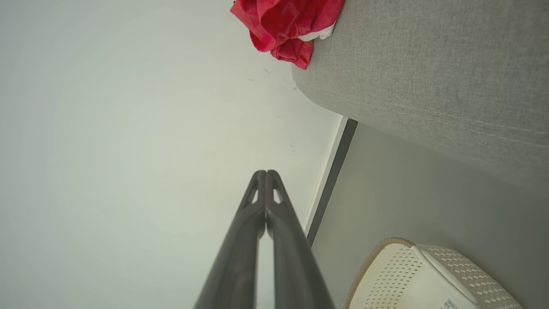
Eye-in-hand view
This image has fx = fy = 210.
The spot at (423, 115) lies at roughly 17.3 centimeters from the camera.
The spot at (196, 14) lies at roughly 49.8 centimeters from the camera.
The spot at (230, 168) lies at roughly 70.2 centimeters from the camera.
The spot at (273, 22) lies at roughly 23.9 centimeters from the camera.
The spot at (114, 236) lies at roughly 72.5 centimeters from the camera.
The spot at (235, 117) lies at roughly 62.9 centimeters from the camera.
